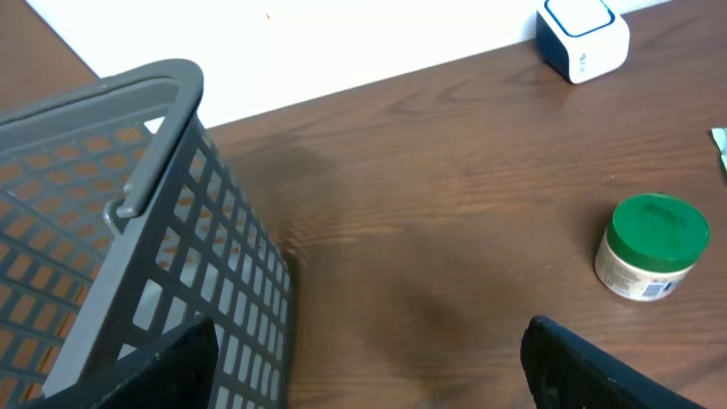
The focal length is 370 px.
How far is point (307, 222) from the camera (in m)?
0.532
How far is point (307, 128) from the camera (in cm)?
67.3
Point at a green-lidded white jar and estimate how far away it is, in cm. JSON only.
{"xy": [654, 240], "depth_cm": 29.4}
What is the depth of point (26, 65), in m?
0.565
